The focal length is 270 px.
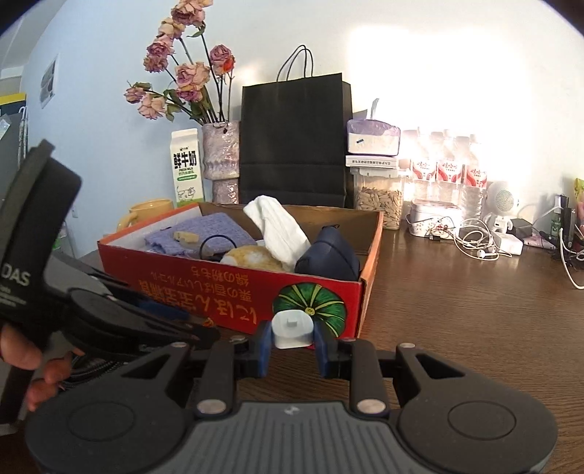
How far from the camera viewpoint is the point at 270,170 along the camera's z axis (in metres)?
0.589

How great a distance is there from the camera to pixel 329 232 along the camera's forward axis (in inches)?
12.20

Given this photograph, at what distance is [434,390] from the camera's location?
0.058 meters

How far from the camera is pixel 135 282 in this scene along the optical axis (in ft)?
0.904

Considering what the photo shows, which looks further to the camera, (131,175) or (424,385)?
(131,175)

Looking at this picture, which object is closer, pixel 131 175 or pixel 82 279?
pixel 82 279

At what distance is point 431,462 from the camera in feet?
0.118

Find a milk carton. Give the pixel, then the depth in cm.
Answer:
(188, 168), 60.8 cm

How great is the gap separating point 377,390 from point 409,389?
16 mm

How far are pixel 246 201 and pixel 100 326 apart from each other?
562 millimetres

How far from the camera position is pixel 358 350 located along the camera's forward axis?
8.8cm

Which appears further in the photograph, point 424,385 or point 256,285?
point 256,285

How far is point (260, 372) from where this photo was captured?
3.59 inches

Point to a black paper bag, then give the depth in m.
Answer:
(296, 146), 0.545 m

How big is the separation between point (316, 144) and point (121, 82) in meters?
0.951

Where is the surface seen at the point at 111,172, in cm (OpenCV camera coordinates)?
(-81.0, -41.0, 97.2)

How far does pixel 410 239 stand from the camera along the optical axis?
0.474 metres

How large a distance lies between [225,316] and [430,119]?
0.590m

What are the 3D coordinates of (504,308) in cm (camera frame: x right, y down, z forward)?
(25.5, 5.4, 25.0)

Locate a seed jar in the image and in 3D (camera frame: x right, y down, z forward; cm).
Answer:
[380, 201], at (17.4, -12.5, 51.2)
